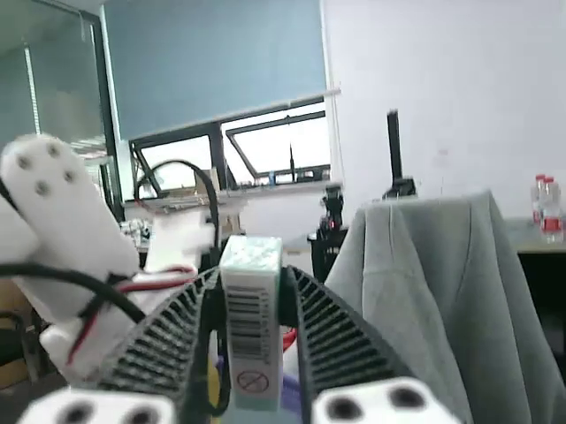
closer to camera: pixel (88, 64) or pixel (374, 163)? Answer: In the comparison between pixel (88, 64) and pixel (374, 163), the closer to the camera is pixel (374, 163).
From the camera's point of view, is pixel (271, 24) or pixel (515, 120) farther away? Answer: Comparing how far pixel (515, 120) and pixel (271, 24) are from the camera, the farther is pixel (271, 24).
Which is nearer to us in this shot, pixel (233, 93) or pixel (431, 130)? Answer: From the camera's viewpoint, the closer of pixel (233, 93) and pixel (431, 130) is pixel (431, 130).
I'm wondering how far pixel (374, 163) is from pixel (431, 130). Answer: The actual distance between pixel (431, 130) and pixel (374, 163) is close to 1.0 feet.
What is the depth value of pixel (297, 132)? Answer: Pixel (297, 132) is at a depth of 7.4 feet.
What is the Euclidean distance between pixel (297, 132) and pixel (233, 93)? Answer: In the real scene, pixel (297, 132) and pixel (233, 93) are separated by 1.6 feet, point to point.
